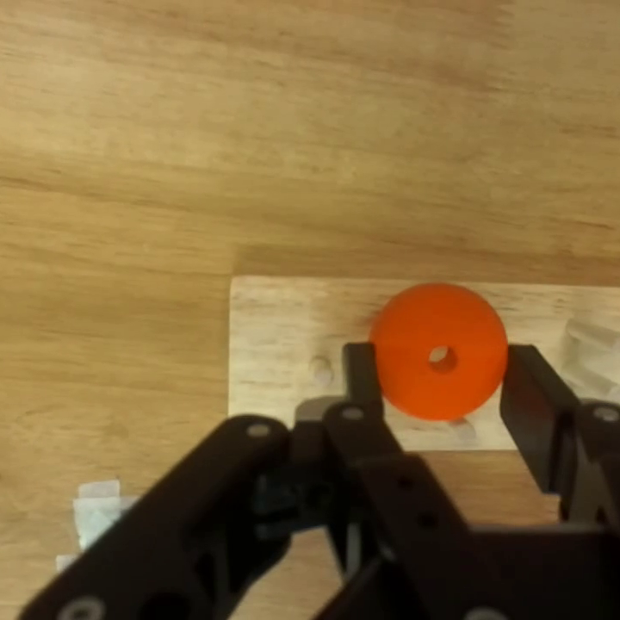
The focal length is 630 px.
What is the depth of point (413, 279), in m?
0.201
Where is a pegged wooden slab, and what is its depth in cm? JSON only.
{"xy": [297, 315], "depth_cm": 18.6}
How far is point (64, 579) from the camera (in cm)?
8.4
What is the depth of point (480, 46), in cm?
19.2
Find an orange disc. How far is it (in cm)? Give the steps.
Position in the image: (438, 332)
Edges: (425, 284), (456, 418)
Span in the image = √((456 - 425)² + (418 - 284)²) = 138 px
True span ≈ 3.6 cm
Distance from the camera = focal length × true span / span in the image = 630 × 3.6 / 138 = 16.4 cm
